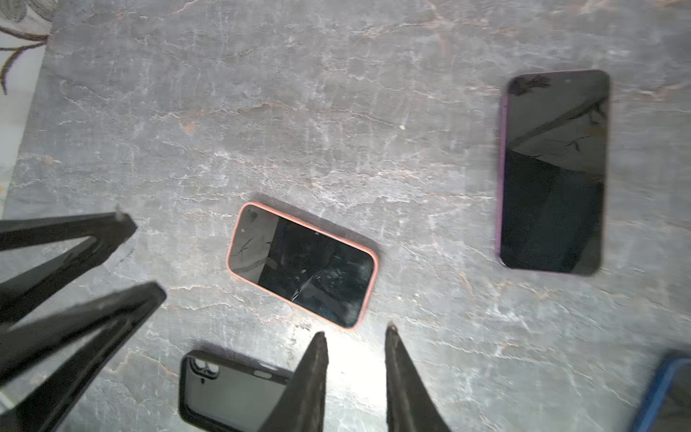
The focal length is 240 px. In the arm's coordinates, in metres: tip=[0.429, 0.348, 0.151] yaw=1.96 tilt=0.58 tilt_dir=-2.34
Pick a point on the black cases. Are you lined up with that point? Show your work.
Black cases: at (231, 393)
Where the gripper would land: (389, 275)
Gap right in the image ≈ -0.170 m
Gap up in the image ≈ -0.124 m
Image right, in the arm's axes = (cos(yaw), sin(yaw)) = (cos(1.96), sin(1.96)) = (-0.379, 0.925)
Image up, in the arm's axes = (-sin(yaw), cos(yaw)) = (-0.925, -0.379)
Move = gap right × image right + gap up × image up = -0.170 × (-0.379, 0.925) + (-0.124) × (-0.925, -0.379) = (0.179, -0.110) m
Goal = tip + move = (0.429, 0.348) + (0.179, -0.110) = (0.608, 0.238) m
Length of the move = √(0.179² + (-0.110)²) = 0.210 m
Lined up (within 0.02 m)? 0.210 ≥ 0.02, so no
